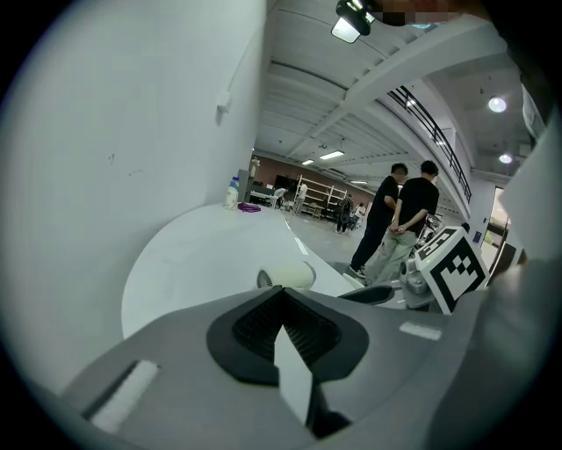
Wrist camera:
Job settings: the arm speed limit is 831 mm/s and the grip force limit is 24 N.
(1) depth of the spot at (329, 268)
(in feet) Answer in JSON.
Solution: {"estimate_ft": 1.4}
(2) Depth estimate for the spot at (285, 276), please. (in feet) Answer in JSON.
Solution: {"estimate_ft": 0.8}
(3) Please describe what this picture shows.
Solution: A wide-angle view from a gripper shows a white table beside a white wall, with a cube bearing a black-and-white marker pattern on the right and several people standing in a large indoor space beyond.
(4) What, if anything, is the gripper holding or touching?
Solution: The gripper does not appear to be holding anything, although a pale rounded object lies on the white surface just beyond it.
(5) Estimate how far the spot at (279, 168) lies from the spot at (285, 276) in the physical scene. (in feet) Answer in JSON.
Solution: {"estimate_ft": 17.2}
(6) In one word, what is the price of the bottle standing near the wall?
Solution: Unknown.
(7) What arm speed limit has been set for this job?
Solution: The arm speed limit is set at 831 mm/s.
